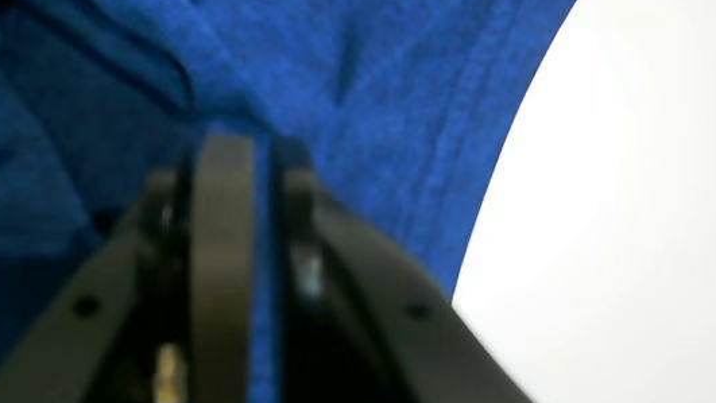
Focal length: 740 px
For this image, determine the depth of the spot at (494, 31).
Maybe 21.9 cm.
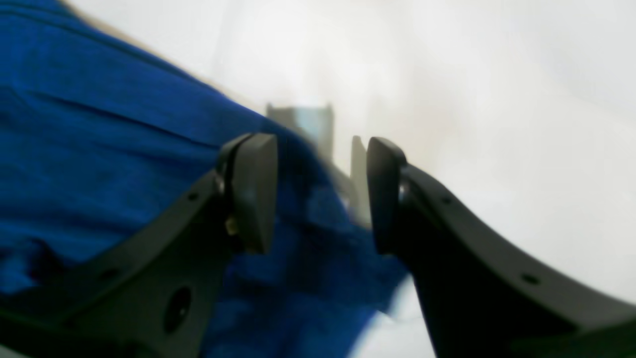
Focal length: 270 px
For this image, determine the depth of the spot at (212, 95).
Maybe 12.6 cm.
